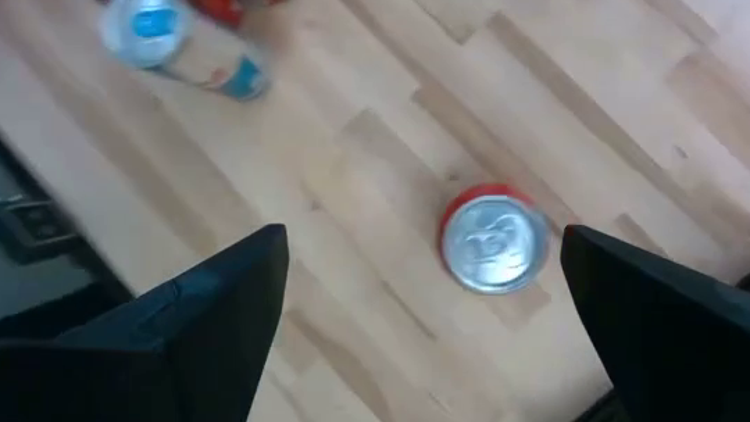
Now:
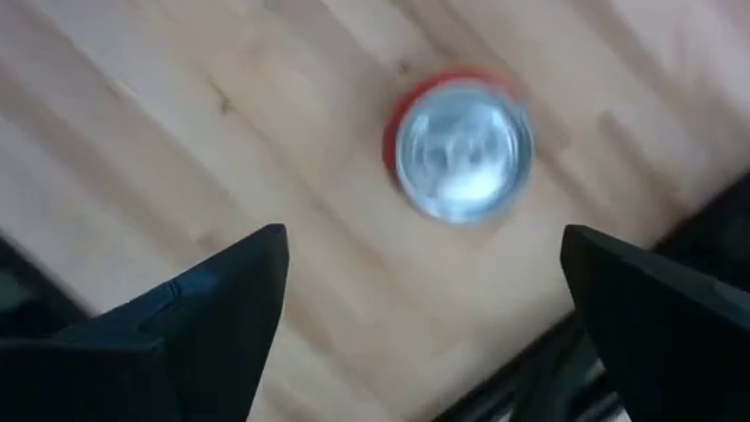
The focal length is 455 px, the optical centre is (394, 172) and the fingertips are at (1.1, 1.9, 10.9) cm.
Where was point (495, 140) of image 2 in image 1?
[517, 234]
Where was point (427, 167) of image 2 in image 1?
[467, 252]
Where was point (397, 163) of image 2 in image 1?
[445, 250]
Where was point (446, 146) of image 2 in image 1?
[481, 238]
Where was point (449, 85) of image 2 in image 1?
[485, 193]
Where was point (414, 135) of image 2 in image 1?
[458, 229]
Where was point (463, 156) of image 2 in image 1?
[493, 246]
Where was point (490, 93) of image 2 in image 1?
[516, 199]
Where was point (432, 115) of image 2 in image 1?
[472, 215]
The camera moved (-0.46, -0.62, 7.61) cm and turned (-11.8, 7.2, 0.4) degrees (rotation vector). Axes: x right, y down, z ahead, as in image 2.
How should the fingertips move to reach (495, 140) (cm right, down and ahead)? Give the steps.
Same point in image 1: (517, 234)
Lens distortion: small
With the camera's turn undone = (517, 234) rotated by (11.8, -7.2, -0.4) degrees = (457, 139)
Shift in x = 457 - 495 = -38 px
Pixels from centre = 457 - 394 = 63 px
Depth = (focal length * move right - pixels from centre * move ahead) / shift = (455 * (-0.46) - 63 * 7.61) / (-38) = (-209.3 - 479.43) / (-38) = -688.73 / (-38) = 18.1 cm
Right of the camera = (x - centre x) * depth / focal length = (495 - 394) * 18.1 / 455 = 4.0 cm
Down from the camera = (y - centre y) * depth / focal length = (140 - 172) * 18.1 / 455 = -1.3 cm
From the fingertips = (right, down, depth) - fingertips = (4.0, -1.3, 18.1) - (1.1, 1.9, 10.9) = (2.9, -3.2, 7.2) cm
If I closed now, would that point be between the fingertips? no
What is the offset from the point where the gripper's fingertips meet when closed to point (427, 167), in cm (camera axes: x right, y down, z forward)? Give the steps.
Same point in image 1: (467, 252)
Lens distortion: small
With the camera's turn undone = (467, 252) rotated by (11.8, -7.2, -0.4) degrees = (409, 157)
Shift in x = 409 - 427 = -18 px
Pixels from centre = 409 - 394 = 15 px
Depth = (focal length * move right - pixels from centre * move ahead) / shift = (455 * (-0.46) - 15 * 7.61) / (-18) = (-209.3 - 114.15) / (-18) = -323.45 / (-18) = 18.0 cm
Right of the camera = (x - centre x) * depth / focal length = (427 - 394) * 18.0 / 455 = 1.3 cm
Down from the camera = (y - centre y) * depth / focal length = (167 - 172) * 18.0 / 455 = -0.2 cm
From the fingertips = (right, down, depth) - fingertips = (1.3, -0.2, 18.0) - (1.1, 1.9, 10.9) = (0.2, -2.1, 7.1) cm
If I closed now, would that point be between the fingertips? no
